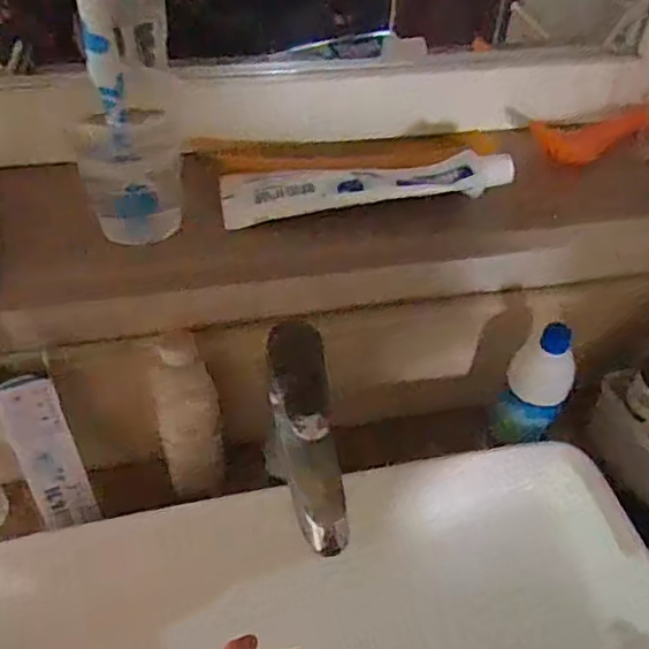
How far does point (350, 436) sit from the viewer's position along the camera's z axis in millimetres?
862

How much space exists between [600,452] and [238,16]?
70.9 cm

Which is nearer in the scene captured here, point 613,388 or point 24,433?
point 24,433

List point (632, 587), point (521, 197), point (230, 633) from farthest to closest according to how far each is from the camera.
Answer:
point (230, 633)
point (632, 587)
point (521, 197)

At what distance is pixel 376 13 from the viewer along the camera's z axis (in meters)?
0.91

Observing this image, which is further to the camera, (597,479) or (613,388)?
(613,388)

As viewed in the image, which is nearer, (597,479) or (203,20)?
(597,479)

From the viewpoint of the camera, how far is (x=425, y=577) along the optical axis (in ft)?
2.29

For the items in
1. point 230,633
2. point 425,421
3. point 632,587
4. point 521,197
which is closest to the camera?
point 521,197

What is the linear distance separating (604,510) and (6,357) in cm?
56.8

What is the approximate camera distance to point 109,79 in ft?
1.01

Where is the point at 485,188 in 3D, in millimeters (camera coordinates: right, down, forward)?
(105, -89, 443)

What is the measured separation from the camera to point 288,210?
1.401ft

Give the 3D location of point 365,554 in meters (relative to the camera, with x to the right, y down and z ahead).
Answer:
(0.044, 0.245, 0.720)

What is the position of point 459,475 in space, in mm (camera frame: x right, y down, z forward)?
(144, 162, 722)

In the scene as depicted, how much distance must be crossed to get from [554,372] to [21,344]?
49.5 centimetres

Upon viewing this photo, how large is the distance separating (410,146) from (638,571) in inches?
17.05

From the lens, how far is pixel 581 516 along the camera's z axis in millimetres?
655

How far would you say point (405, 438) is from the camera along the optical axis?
0.85 m

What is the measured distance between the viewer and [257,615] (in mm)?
690

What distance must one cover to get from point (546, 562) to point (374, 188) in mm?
431

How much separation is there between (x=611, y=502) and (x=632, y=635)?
11.7 centimetres

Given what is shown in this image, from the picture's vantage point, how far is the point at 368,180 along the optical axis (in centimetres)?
43.4
